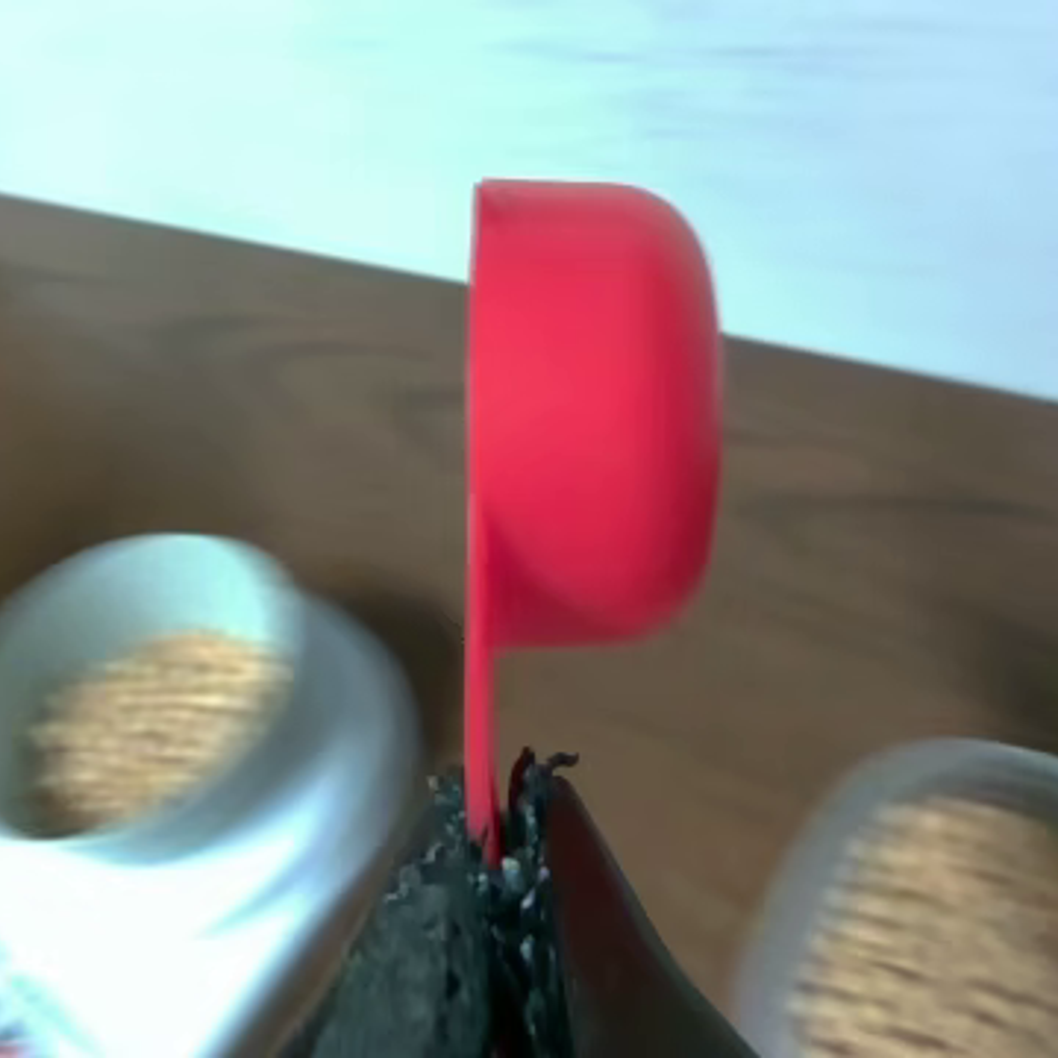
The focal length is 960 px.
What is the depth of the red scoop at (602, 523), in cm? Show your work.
True size ≈ 2.7 cm
Edge pixels: (469, 522), (710, 525)
Size in the image = √((710 - 469)² + (525 - 522)²) = 241 px
Depth = focal length · true size / size in the image = 960 · 2.7 / 241 = 10.8 cm
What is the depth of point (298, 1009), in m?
0.309
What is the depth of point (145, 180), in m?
0.694
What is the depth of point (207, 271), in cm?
66.7
